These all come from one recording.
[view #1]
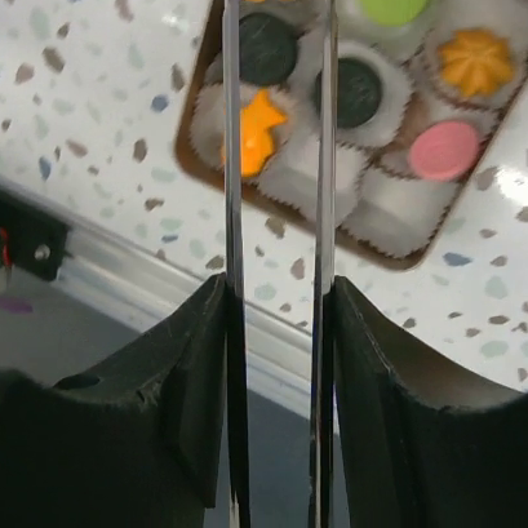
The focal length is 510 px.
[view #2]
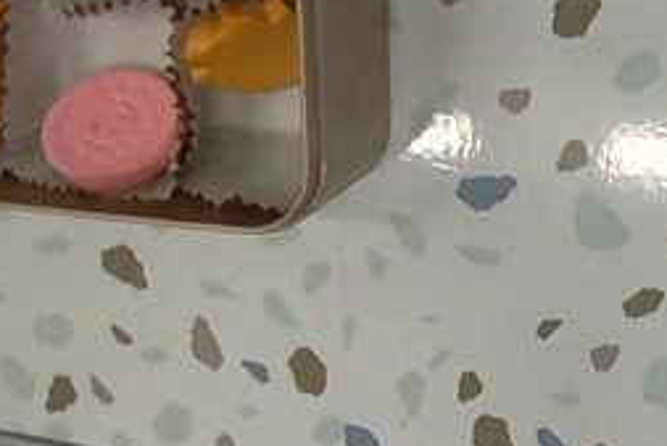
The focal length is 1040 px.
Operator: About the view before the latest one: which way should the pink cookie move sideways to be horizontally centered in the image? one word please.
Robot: left
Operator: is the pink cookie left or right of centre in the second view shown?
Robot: left
